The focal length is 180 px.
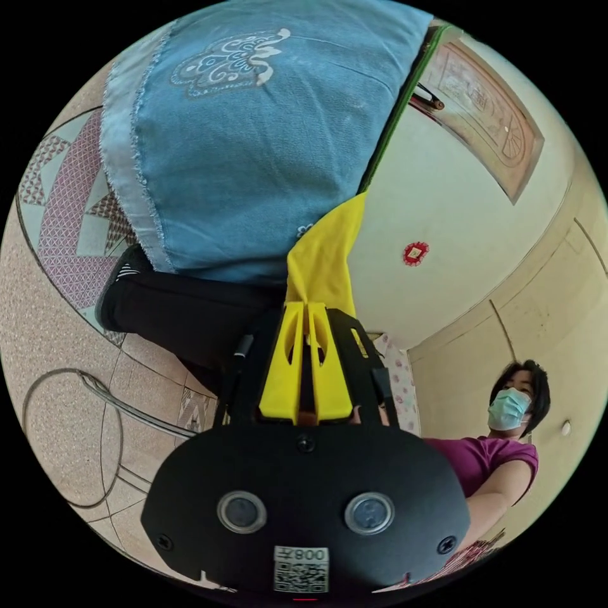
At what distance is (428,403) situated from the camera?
2.945m

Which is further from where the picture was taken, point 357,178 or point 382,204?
point 382,204

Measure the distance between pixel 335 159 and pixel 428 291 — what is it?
2796mm

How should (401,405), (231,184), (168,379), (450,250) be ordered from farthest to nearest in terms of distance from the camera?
(401,405)
(450,250)
(168,379)
(231,184)

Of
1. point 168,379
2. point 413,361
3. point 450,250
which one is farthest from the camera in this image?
point 413,361

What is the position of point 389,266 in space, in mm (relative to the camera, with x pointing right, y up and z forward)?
(1008, 525, 2009)

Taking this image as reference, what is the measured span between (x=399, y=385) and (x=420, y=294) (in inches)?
62.62

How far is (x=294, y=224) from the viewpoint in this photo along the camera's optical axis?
25.8cm

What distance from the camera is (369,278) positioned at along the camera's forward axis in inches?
86.07

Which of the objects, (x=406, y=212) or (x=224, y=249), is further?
(x=406, y=212)

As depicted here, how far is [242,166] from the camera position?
6.99 inches

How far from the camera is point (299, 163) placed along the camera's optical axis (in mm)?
177

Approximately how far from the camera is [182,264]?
329mm

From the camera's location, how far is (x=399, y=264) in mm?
1962

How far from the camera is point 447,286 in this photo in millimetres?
2196

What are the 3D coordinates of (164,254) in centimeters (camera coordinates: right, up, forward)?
(-30.8, 11.9, 30.3)

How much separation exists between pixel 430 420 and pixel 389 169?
4.244 metres

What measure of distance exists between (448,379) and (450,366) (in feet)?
0.843

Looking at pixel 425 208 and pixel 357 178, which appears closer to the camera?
pixel 357 178

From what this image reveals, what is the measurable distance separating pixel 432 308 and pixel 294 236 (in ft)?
10.607

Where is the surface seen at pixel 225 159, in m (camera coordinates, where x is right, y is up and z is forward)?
(-0.105, 0.192, 0.165)

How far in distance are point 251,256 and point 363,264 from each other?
1923mm

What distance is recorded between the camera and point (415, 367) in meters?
3.596
